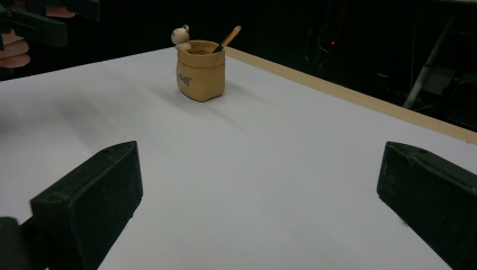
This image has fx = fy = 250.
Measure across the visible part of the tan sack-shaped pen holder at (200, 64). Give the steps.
Real size ≈ 7.5 cm
Opposite edges: (177, 70), (224, 70)
Size in pixels = 224 − 177 = 47 px
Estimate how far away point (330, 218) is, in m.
0.221
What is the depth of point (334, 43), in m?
1.847
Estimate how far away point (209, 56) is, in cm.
35.3
